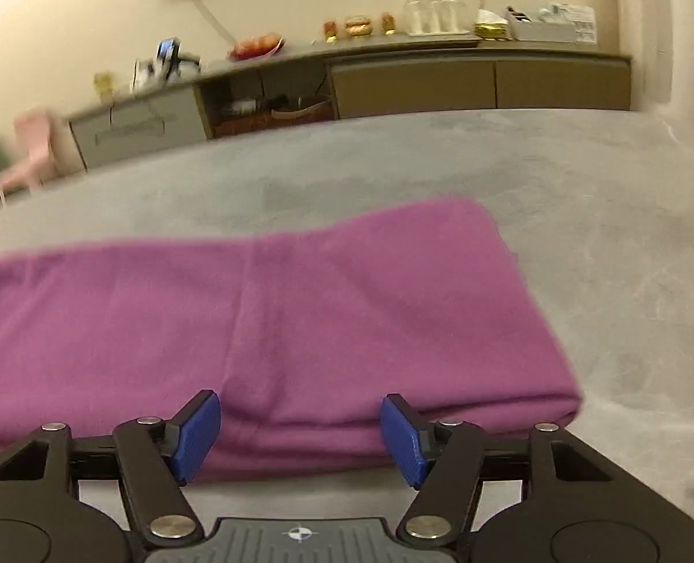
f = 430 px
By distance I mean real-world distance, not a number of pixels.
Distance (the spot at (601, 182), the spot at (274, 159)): 14.8 inches
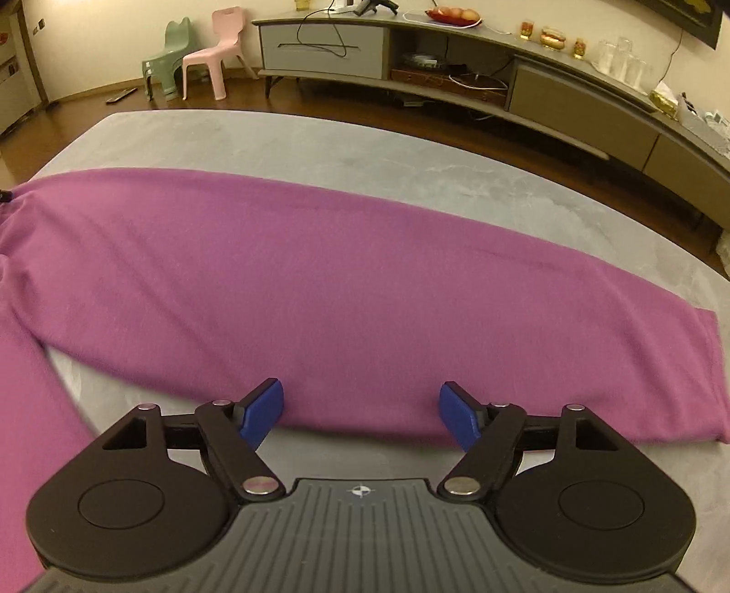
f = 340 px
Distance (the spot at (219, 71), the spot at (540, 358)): 81.5 inches
